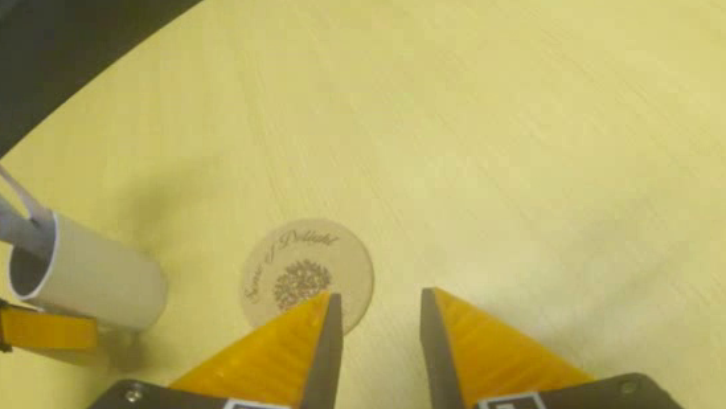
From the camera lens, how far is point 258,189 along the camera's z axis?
317 millimetres

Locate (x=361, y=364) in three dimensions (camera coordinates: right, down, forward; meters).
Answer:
(-0.001, 0.107, 0.232)

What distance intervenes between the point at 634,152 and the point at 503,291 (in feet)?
0.393

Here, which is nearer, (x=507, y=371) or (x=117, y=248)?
(x=507, y=371)

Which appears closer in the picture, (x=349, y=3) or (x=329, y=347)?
(x=329, y=347)

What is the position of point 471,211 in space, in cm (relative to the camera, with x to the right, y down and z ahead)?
(6.3, 0.6, 24.5)

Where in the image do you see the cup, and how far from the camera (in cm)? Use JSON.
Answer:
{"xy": [93, 274], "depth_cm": 23.9}

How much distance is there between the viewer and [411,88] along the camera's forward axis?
0.301m

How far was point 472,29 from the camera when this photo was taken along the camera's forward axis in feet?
0.988

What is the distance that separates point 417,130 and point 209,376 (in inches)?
8.99

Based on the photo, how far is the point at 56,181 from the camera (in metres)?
0.463

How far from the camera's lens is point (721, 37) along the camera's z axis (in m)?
0.204

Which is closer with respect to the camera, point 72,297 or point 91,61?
point 72,297

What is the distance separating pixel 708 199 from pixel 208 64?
481mm

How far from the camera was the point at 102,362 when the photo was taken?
0.305m

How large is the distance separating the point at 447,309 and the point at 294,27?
369 millimetres

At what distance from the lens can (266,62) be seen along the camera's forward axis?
1.267ft

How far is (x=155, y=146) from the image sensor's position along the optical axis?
1.313ft
